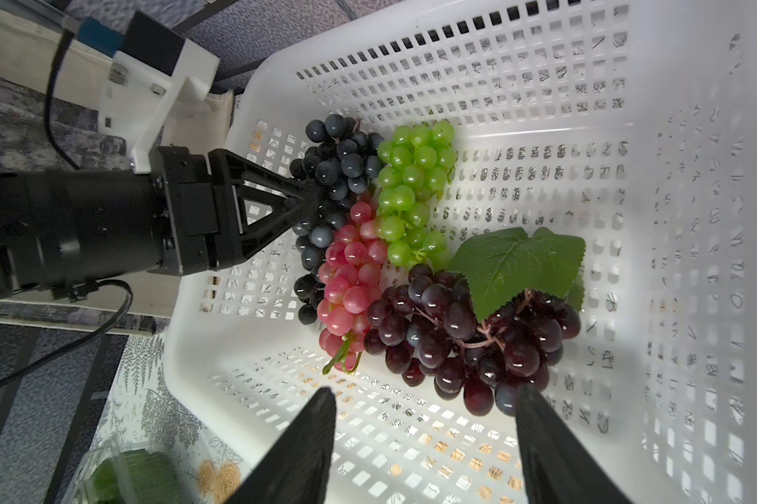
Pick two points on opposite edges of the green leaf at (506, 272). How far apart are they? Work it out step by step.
Real size ~ 5.9 cm
Edges: (465, 277), (581, 265)
Size in the image = sqrt((581 - 465)**2 + (277 - 265)**2) = 117 px
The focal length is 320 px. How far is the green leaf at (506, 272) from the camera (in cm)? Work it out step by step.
Depth = focal length * real size / size in the image = 320 * 5.9 / 117 = 16.1 cm
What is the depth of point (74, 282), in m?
0.156
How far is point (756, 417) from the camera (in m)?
0.091
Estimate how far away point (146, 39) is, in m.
0.187
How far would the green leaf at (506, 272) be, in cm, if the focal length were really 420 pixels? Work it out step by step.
Depth = focal length * real size / size in the image = 420 * 5.9 / 117 = 21.2 cm
